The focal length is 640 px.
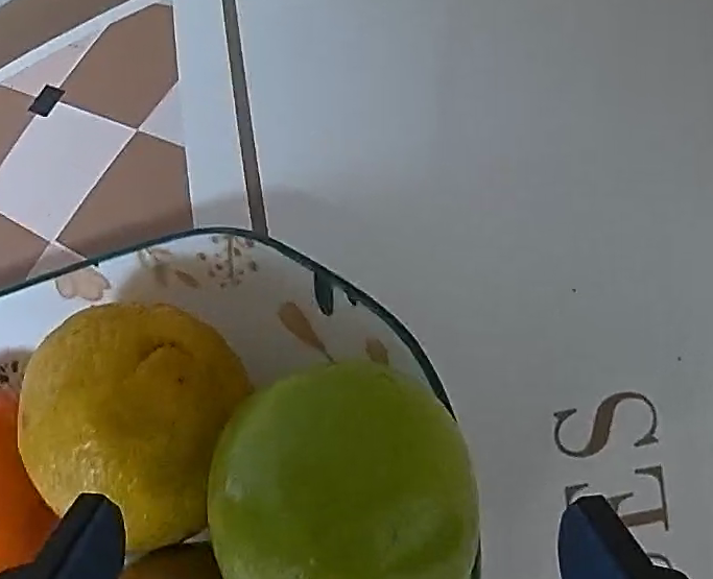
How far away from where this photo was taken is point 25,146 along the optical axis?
9.07 inches

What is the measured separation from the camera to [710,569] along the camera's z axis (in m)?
0.149

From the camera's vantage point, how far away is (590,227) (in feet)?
0.560

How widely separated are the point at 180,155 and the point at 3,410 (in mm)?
101

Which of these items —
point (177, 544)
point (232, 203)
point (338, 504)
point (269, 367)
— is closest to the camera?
point (338, 504)

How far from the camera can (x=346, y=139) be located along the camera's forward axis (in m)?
0.193

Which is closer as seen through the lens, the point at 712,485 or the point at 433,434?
the point at 433,434

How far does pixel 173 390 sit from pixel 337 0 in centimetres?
14.0

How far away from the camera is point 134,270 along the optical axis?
0.583 ft

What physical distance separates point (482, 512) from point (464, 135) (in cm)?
10.8

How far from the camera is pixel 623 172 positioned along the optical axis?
0.170 m

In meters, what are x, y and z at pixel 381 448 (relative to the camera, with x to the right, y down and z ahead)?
(0.005, 0.028, 0.112)

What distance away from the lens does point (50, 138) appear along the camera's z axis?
227 mm

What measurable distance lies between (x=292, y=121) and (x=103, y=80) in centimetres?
8.4

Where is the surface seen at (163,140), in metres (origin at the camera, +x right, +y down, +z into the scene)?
(-0.066, -0.052, 0.211)

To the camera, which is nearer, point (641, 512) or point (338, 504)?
point (338, 504)

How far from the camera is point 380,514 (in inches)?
4.22

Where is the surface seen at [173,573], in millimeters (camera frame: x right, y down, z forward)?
(-41, 64, 132)

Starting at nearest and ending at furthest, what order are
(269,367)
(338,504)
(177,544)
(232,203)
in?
1. (338,504)
2. (177,544)
3. (269,367)
4. (232,203)

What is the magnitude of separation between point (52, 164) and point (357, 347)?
14.6 centimetres

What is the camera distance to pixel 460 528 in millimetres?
113

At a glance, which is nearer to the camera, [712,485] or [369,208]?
[712,485]

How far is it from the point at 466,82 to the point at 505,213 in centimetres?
4.2
